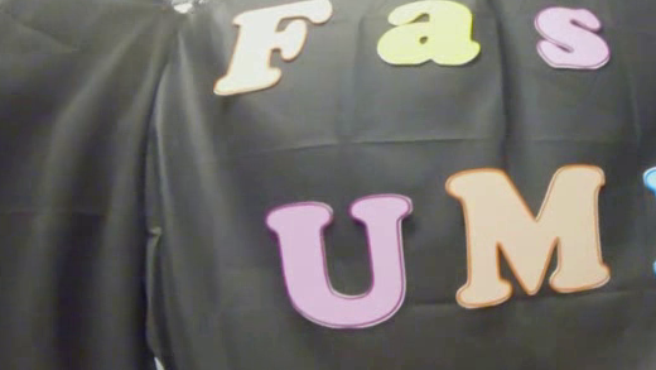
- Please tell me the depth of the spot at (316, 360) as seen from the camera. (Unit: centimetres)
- 84.3 centimetres
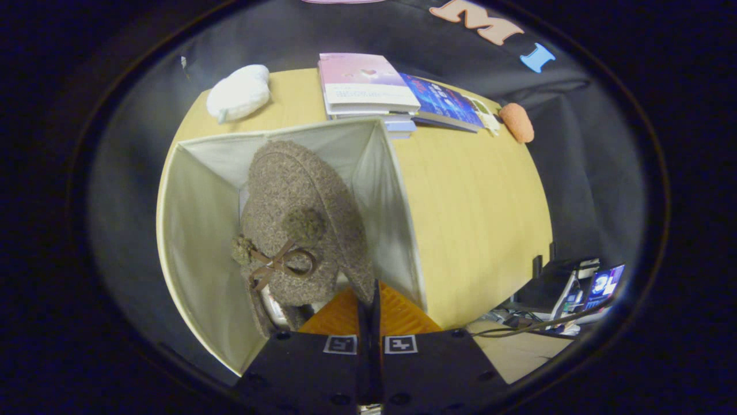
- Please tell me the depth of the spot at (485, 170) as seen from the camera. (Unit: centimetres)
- 41.7 centimetres
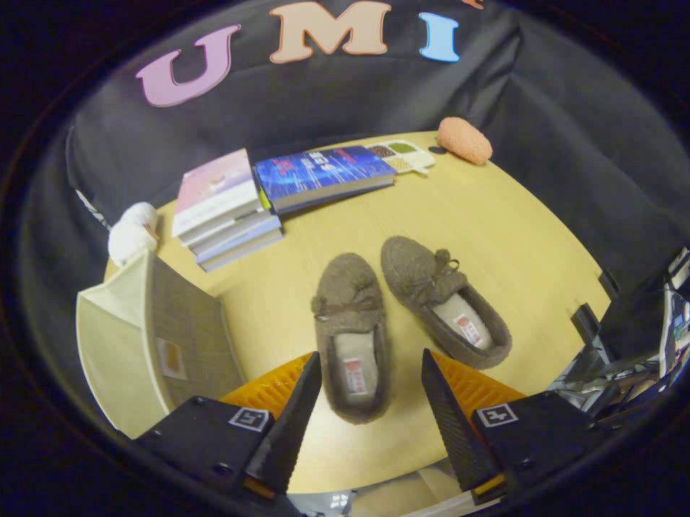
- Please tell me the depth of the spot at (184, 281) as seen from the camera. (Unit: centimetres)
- 24.1 centimetres
